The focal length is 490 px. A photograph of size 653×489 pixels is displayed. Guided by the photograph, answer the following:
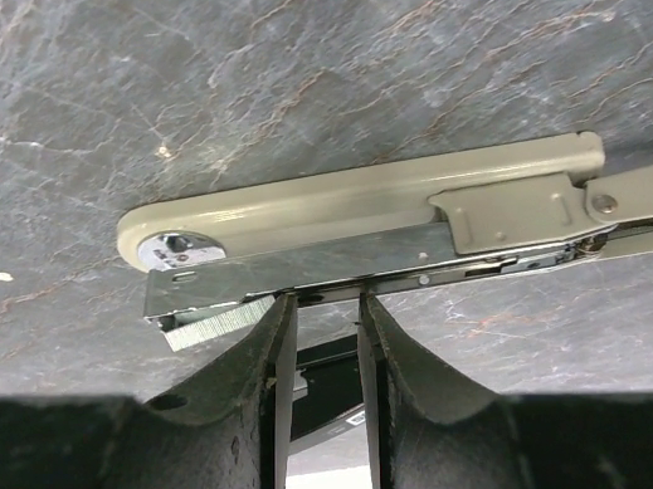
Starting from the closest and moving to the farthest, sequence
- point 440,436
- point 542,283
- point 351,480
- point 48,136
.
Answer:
point 440,436, point 48,136, point 542,283, point 351,480

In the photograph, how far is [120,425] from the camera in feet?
0.12

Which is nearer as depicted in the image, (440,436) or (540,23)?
(440,436)

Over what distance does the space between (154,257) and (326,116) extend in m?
0.07

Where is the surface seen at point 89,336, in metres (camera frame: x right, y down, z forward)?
(-0.113, 0.044, 0.235)

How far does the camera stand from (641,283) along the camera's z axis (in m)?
0.23

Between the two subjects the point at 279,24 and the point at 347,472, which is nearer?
the point at 279,24

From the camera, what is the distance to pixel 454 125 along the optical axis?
0.438 ft

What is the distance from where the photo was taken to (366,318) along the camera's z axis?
0.12 metres

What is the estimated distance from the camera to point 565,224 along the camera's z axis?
5.19 inches

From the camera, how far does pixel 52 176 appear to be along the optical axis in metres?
0.14

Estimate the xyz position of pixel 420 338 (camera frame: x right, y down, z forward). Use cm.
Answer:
(5.1, 5.1, 26.6)

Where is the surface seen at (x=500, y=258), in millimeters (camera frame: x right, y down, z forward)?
(49, 4, 138)

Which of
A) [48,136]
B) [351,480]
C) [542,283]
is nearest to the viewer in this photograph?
[48,136]

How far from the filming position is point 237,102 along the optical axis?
122 millimetres

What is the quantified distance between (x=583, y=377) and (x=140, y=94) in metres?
0.36

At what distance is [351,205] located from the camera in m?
0.15

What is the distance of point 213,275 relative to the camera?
0.484ft

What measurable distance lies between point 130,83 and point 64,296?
0.392 feet

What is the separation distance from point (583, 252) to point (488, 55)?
0.06 m

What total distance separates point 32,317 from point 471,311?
0.659 feet

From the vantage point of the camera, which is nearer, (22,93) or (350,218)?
(22,93)

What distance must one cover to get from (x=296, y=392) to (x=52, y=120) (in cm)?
18.6
